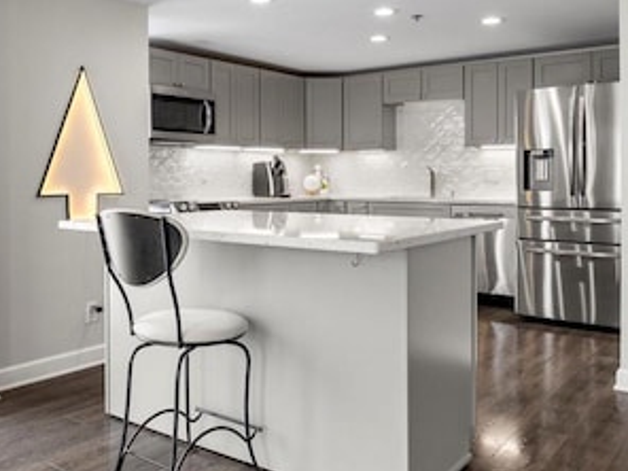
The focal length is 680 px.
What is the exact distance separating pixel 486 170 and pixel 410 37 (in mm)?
1974

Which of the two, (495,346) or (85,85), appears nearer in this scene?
(85,85)

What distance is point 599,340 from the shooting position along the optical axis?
203 inches

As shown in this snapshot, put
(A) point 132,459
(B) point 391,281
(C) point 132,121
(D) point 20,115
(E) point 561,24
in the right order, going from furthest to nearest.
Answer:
(E) point 561,24, (C) point 132,121, (D) point 20,115, (A) point 132,459, (B) point 391,281

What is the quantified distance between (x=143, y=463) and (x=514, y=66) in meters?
5.04

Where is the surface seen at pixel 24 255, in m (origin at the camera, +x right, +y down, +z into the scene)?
(-1.67, 0.11, 3.81)

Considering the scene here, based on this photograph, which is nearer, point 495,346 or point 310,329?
point 310,329

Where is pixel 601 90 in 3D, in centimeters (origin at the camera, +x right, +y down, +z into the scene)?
(212, -109, 518)

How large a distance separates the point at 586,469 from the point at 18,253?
9.89 ft

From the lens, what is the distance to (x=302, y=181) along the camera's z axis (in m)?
7.99

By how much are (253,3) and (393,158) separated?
3.55 metres

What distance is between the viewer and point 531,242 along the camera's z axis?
18.6 feet

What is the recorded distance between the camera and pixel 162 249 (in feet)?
7.34

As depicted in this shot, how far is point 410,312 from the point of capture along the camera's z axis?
240cm

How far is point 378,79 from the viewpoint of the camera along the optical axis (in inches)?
286

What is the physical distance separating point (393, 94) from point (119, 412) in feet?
15.9

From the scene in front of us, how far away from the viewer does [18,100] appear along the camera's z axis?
3.71 meters

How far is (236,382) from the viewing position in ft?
9.30

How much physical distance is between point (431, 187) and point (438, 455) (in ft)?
16.5

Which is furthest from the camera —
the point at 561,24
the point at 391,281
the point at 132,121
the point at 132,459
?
the point at 561,24

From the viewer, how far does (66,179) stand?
13.2 feet

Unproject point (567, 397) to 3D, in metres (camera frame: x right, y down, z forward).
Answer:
(1.33, 0.85, 3.82)
